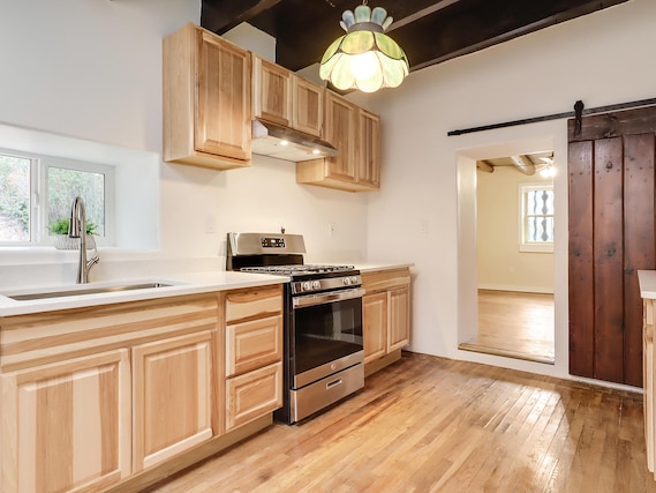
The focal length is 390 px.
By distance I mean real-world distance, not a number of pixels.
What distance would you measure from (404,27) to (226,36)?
1.39 m

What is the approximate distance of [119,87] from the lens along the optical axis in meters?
2.22

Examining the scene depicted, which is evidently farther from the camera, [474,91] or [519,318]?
[519,318]

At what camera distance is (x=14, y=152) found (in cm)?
216

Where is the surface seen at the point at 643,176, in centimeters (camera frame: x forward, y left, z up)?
(275, -225, 50)

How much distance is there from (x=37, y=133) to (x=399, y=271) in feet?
8.93

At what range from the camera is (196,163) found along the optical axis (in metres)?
2.51

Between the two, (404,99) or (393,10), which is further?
(404,99)

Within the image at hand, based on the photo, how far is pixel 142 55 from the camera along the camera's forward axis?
2315mm

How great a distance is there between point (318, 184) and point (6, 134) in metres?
2.17

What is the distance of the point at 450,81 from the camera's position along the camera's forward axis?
3.66 m

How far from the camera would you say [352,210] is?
4033 millimetres

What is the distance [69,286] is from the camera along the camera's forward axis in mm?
1914

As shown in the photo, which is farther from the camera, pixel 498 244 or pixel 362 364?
pixel 498 244

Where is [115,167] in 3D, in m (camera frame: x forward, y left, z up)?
(2.58, 1.39, 0.51)

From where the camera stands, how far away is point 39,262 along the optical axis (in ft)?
6.37

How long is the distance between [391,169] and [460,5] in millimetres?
1551

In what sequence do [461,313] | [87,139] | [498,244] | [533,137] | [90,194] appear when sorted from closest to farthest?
[87,139], [90,194], [533,137], [461,313], [498,244]

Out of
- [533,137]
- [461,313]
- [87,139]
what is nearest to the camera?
[87,139]

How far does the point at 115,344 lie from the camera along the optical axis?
1.59 metres

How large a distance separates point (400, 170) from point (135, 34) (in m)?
2.55

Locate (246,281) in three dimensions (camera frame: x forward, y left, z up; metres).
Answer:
(2.10, 0.44, -0.19)

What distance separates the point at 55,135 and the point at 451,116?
3112 mm
